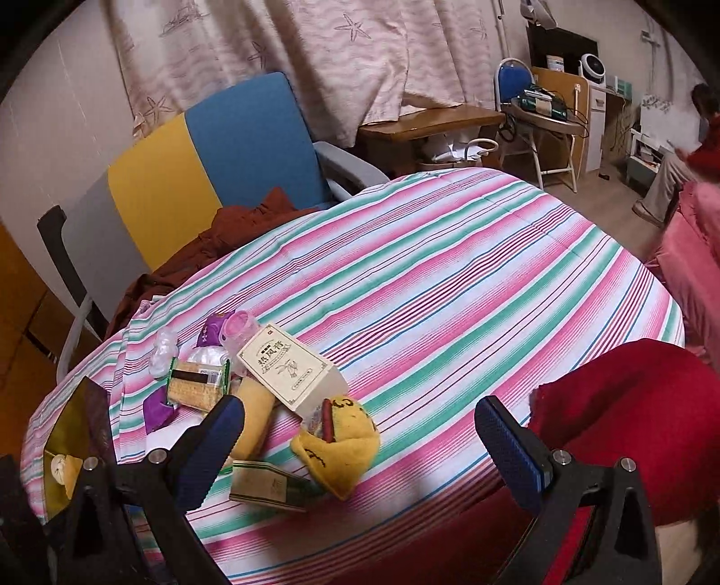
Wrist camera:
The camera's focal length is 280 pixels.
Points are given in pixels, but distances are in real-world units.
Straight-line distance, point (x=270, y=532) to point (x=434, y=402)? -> About 18.9 centimeters, straight-line.
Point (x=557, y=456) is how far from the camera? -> Its depth is about 6.1 centimeters.
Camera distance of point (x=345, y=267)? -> About 37.4 centimeters.
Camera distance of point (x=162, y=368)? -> Its depth is about 31.3 centimeters.
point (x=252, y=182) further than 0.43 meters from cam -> Yes
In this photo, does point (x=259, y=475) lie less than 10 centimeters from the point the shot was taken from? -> No
